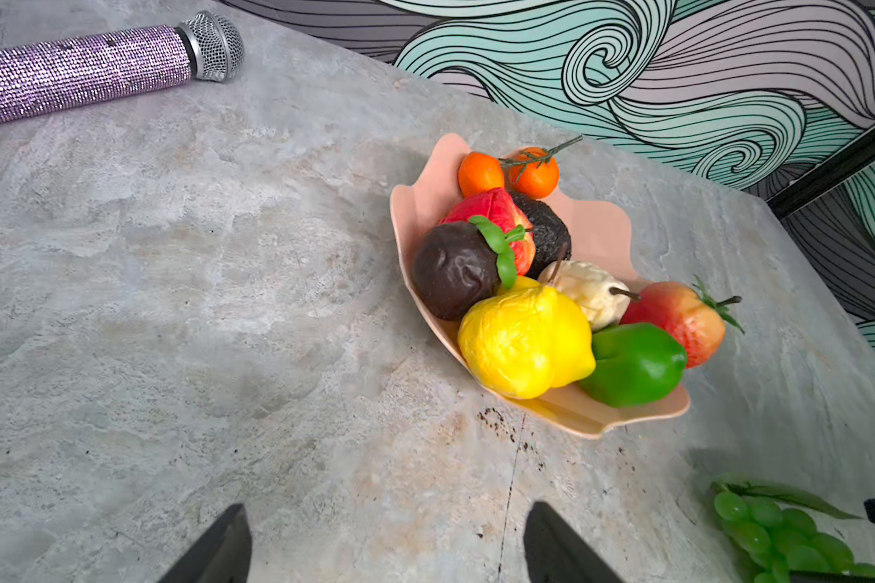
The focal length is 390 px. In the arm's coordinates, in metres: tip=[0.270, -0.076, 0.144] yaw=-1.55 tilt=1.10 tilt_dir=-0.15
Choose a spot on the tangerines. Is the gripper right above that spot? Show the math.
Tangerines: pixel (479, 175)
Where the gripper would land: (299, 556)
Error right in the image ≈ 0.105 m
Error up in the image ≈ 0.238 m
Image right, in the arm's axes = (cos(yaw), sin(yaw)) = (cos(-1.55), sin(-1.55)) = (0.021, -1.000)
Image up, in the arm's axes = (-sin(yaw), cos(yaw)) = (1.000, 0.021)
Move = error right × image right + error up × image up = 0.105 × (0.021, -1.000) + 0.238 × (1.000, 0.021) = (0.240, -0.100) m
New position = tip + move = (0.270, -0.076) + (0.240, -0.100) = (0.510, -0.176) m
Distance to move = √(0.240² + (-0.100)²) = 0.260 m
Lined up (within 0.02 m)? 0.260 ≥ 0.02, so no
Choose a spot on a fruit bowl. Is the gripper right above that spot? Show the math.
Fruit bowl: pixel (600, 235)
Where the gripper would land: (299, 556)
Error right in the image ≈ 0.245 m
Error up in the image ≈ 0.236 m
Image right, in the arm's axes = (cos(yaw), sin(yaw)) = (cos(-1.55), sin(-1.55)) = (0.021, -1.000)
Image up, in the arm's axes = (-sin(yaw), cos(yaw)) = (1.000, 0.021)
Move = error right × image right + error up × image up = 0.245 × (0.021, -1.000) + 0.236 × (1.000, 0.021) = (0.241, -0.240) m
New position = tip + move = (0.270, -0.076) + (0.241, -0.240) = (0.511, -0.316) m
Distance to move = √(0.241² + (-0.240)²) = 0.340 m
Lined up (within 0.02 m)? 0.340 ≥ 0.02, so no
